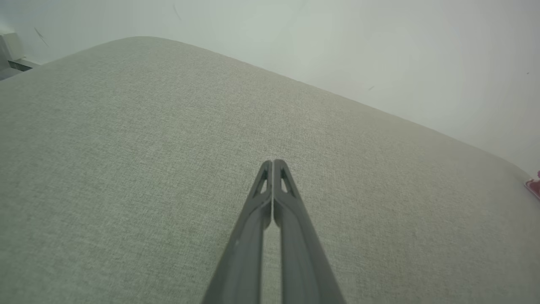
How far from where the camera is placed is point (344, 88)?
0.614 meters

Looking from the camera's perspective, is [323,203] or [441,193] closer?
[323,203]

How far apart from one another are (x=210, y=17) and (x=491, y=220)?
2.338 ft

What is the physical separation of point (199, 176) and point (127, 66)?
0.748ft

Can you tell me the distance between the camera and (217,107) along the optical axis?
263 millimetres

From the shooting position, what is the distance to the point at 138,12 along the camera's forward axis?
0.543 meters

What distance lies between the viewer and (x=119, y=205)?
0.153 meters

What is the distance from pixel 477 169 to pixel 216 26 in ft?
2.235

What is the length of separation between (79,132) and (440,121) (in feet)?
2.836

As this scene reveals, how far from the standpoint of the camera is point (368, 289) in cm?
16.3

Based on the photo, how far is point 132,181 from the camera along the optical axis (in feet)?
0.551

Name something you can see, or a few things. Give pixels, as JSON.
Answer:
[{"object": "red garment", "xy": [534, 185]}]

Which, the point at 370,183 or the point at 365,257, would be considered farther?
the point at 370,183

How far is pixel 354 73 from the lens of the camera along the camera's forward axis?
0.585 meters

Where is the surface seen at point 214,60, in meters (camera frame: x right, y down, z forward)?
(-0.106, -0.191, 0.381)

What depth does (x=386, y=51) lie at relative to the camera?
54.0cm

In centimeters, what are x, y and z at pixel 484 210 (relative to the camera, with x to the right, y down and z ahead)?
(30.1, 6.9, 27.0)

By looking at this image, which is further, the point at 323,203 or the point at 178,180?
the point at 323,203
